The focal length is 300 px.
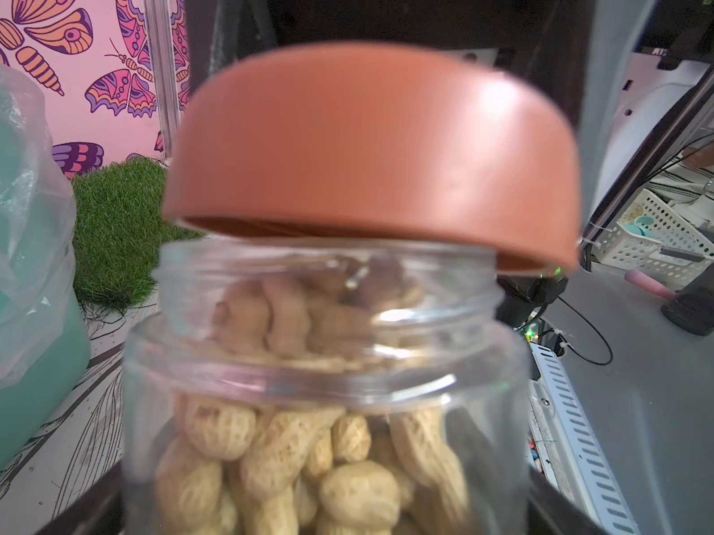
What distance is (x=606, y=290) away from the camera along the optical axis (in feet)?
2.242

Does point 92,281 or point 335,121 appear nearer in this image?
point 335,121

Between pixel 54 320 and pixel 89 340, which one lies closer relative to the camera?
pixel 54 320

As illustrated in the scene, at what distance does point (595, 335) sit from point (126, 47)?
99.4cm

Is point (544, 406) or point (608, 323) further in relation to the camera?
point (608, 323)

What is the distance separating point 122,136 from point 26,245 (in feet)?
1.843

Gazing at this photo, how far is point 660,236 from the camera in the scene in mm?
707

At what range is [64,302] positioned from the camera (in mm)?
218

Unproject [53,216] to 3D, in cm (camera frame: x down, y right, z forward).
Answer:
(-3.4, -21.8, 19.1)

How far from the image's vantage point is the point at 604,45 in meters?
0.066

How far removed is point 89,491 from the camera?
58 millimetres

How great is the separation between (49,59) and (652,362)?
105.7 cm

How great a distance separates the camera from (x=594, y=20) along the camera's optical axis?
0.218ft

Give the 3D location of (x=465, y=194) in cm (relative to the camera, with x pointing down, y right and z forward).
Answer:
(-1.0, 1.5, 4.4)

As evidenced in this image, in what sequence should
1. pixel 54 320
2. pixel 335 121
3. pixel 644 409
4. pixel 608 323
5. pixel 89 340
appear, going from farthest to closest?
pixel 608 323 > pixel 644 409 > pixel 89 340 > pixel 54 320 > pixel 335 121

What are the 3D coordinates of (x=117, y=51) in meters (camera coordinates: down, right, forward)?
(-0.392, -0.463, 0.521)

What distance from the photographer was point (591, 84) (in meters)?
0.066

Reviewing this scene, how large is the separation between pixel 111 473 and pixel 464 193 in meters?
0.091

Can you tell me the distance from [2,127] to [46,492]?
0.860 ft

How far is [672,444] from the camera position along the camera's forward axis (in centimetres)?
42.3

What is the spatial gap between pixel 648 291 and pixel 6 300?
98.8 centimetres

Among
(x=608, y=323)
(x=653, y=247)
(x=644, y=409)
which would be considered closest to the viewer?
(x=644, y=409)

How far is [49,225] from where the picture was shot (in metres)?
0.187
